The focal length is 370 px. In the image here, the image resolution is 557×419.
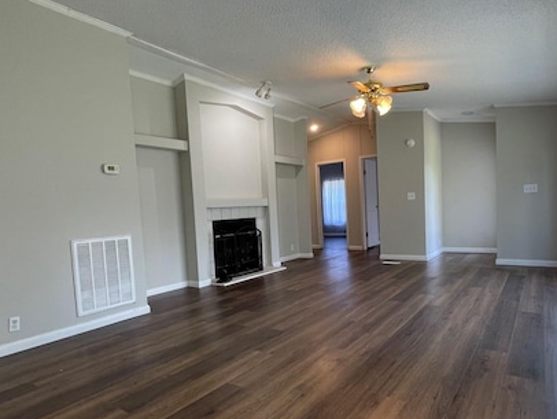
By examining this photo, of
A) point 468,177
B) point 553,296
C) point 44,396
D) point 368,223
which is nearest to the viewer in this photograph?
point 44,396

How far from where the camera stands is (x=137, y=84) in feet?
16.5

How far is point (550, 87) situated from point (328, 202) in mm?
7505

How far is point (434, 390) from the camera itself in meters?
2.11

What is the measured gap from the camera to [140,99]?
16.6 ft

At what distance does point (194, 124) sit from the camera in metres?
5.40

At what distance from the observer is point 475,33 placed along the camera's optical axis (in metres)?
3.81

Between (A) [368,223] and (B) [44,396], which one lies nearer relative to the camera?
(B) [44,396]

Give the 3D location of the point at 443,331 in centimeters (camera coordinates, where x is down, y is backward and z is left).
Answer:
(105, -307, -142)

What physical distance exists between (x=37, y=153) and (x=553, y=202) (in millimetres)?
6972

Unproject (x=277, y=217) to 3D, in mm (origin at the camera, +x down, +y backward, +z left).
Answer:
(190, -7296, 0)

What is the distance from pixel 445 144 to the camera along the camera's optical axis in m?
7.94

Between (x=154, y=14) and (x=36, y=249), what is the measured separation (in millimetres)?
2319

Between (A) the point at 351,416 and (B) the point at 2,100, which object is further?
(B) the point at 2,100

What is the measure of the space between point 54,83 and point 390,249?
19.2ft

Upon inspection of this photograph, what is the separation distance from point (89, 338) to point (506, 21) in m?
4.82

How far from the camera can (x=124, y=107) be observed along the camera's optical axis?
401cm

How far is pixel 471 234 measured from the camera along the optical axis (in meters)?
7.71

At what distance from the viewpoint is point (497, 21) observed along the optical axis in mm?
3558

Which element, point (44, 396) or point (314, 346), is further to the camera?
point (314, 346)

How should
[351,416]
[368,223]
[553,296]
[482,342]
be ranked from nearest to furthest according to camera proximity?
[351,416], [482,342], [553,296], [368,223]

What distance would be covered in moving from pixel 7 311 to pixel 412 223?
6.12 m

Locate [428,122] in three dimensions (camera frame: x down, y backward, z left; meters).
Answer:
(-1.60, -7.09, -2.85)
